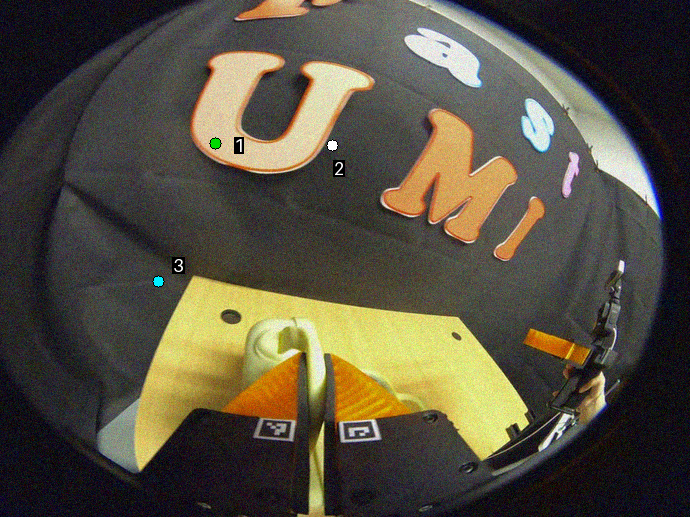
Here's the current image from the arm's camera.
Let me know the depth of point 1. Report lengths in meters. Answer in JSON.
{"value_m": 0.36}
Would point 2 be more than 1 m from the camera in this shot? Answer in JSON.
{"value": false}
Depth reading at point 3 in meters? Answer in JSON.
{"value_m": 0.53}
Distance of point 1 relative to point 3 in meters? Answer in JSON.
{"value_m": 0.50}
